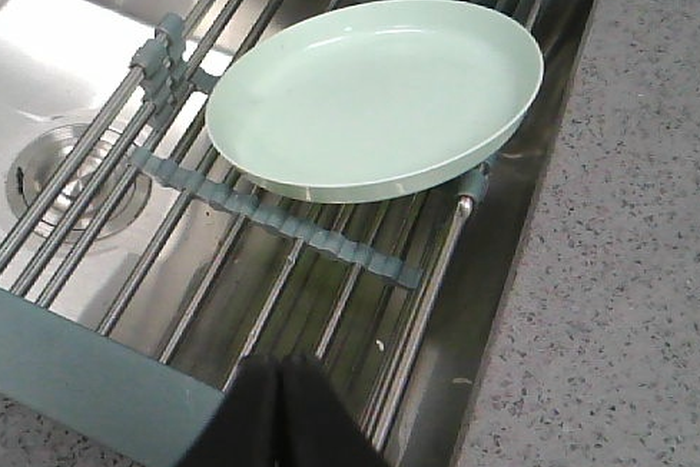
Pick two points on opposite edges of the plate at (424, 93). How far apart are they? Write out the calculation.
True span ≈ 17.7 cm
Edge pixels: (208, 127), (541, 75)
Apparent span = √((541 - 208)² + (127 - 75)²) = 337 px
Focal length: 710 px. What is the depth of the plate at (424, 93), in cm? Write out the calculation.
Depth = focal length · true span / apparent span = 710 · 17.7 / 337 = 37.3 cm
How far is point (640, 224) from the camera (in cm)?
32.8
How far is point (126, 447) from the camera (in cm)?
25.4
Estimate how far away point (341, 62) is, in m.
0.44
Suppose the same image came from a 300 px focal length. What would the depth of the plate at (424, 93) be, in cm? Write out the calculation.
Depth = focal length · true span / apparent span = 300 · 17.7 / 337 = 15.8 cm
